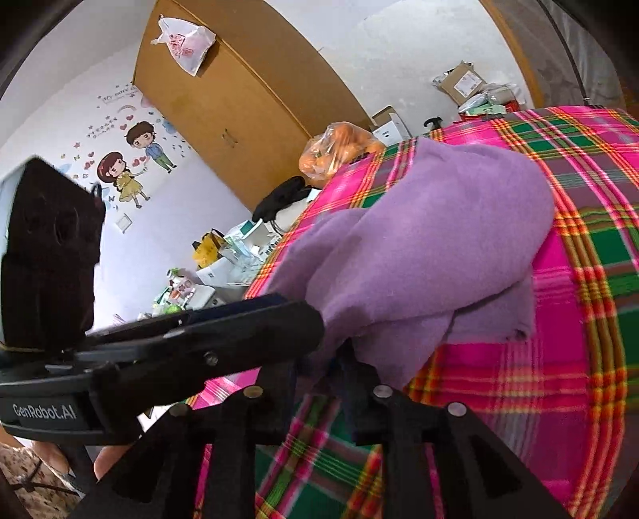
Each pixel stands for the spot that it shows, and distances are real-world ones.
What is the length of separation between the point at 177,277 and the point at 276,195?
0.800 meters

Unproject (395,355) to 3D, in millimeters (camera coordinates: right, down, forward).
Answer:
(42, 40, 122)

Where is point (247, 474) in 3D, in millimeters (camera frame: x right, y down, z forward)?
(-18, 49, 46)

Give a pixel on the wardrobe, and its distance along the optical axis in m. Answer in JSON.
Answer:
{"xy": [256, 100], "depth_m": 0.823}

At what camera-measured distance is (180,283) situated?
1180 millimetres

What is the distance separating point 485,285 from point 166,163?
168.5 cm

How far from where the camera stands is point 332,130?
0.692m

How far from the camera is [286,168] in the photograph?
1114 millimetres

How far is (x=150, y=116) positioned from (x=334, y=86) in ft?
3.927

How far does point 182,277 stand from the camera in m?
1.218

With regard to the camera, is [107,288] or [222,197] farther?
[222,197]

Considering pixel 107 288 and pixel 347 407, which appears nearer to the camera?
pixel 347 407

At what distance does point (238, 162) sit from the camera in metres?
1.228

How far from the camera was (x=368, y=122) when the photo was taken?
118.4 cm

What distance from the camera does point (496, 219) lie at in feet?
0.319

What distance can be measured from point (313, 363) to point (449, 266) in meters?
0.081

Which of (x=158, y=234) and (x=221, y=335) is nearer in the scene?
(x=221, y=335)

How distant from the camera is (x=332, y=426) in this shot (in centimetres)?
15.2
